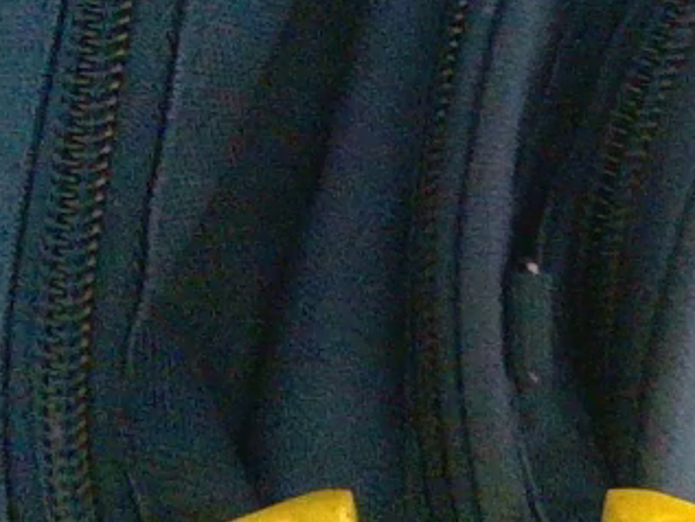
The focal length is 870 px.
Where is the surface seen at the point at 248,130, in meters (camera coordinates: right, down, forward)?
(-0.011, -0.015, 0.101)

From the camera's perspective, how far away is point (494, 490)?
9.6cm

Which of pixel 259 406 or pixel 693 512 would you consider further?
pixel 259 406

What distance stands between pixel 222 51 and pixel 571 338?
0.05m

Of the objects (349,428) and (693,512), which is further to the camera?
(349,428)

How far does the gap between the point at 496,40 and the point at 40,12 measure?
4.6 cm

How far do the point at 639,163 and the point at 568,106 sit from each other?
0.01 meters

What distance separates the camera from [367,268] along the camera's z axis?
0.10 metres

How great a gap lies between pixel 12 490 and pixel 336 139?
0.173 feet

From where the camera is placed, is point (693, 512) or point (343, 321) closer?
point (693, 512)

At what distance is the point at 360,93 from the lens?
0.10 meters

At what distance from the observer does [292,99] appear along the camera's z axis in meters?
0.10

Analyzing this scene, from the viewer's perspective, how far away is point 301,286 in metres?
0.11

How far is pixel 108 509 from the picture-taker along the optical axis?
100 mm

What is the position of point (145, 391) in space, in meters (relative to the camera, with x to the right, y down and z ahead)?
(-0.022, 0.015, 0.102)

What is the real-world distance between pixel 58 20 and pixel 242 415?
52 mm

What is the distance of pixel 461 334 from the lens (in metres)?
0.09

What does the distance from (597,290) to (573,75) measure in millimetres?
26

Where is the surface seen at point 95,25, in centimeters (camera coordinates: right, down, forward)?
(-2.5, -2.3, 8.8)

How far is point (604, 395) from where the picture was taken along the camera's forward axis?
102 millimetres

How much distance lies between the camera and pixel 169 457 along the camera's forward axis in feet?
0.34
